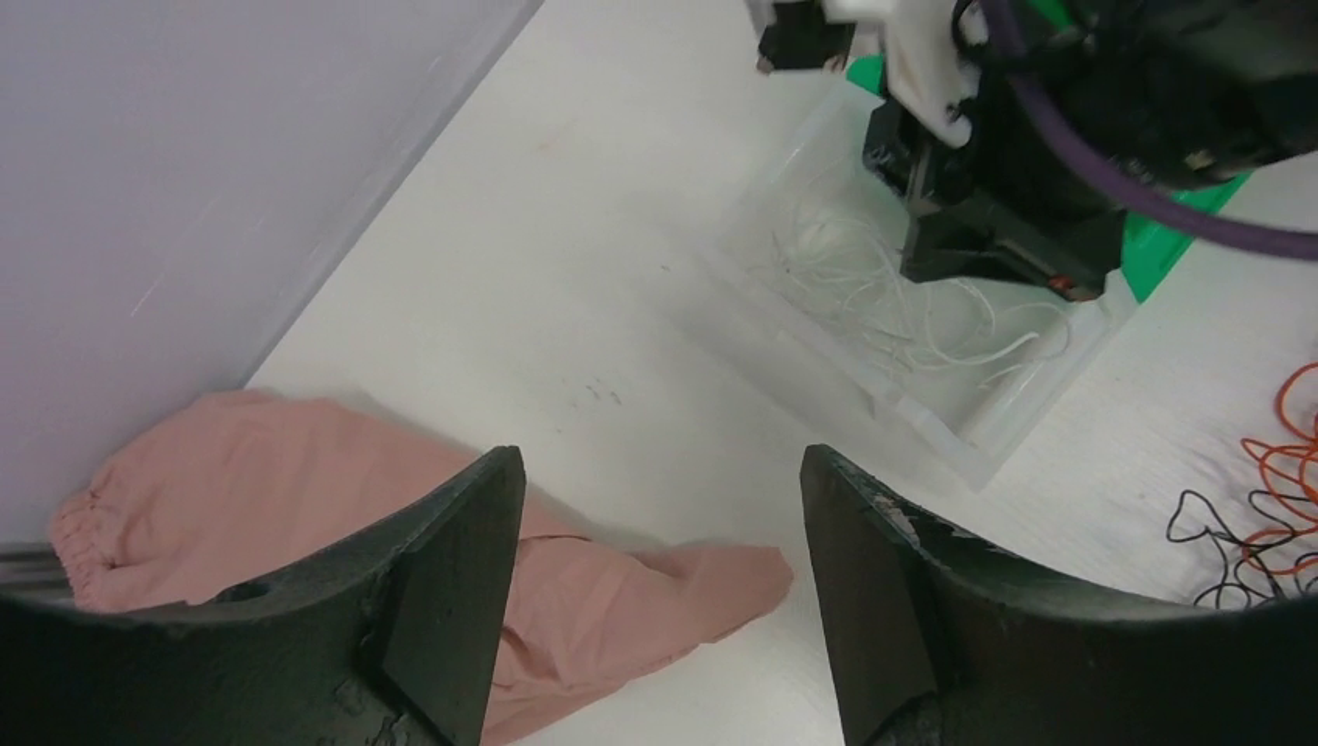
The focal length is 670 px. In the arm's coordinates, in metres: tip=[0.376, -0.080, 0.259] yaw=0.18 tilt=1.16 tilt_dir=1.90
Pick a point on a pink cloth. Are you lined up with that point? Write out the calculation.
Pink cloth: pixel (263, 473)
Spot straight below the gripper: (809, 513)
Error right in the picture ≈ -0.341 m
Error up in the picture ≈ 0.030 m
Picture right, in the arm's axes = (cos(yaw), sin(yaw)) = (cos(0.18), sin(0.18)) = (0.984, 0.179)
Picture up, in the arm's axes = (-sin(yaw), cos(yaw)) = (-0.179, 0.984)
Move = error right · picture right + error up · picture up = -0.341 · (0.984, 0.179) + 0.030 · (-0.179, 0.984) = (-0.341, -0.032) m
New position = tip + move = (0.376, -0.080) + (-0.341, -0.032) = (0.035, -0.112) m
Distance to move = √((-0.341)² + (-0.032)²) = 0.342 m
Lined up (within 0.02 m)? 0.342 ≥ 0.02, so no
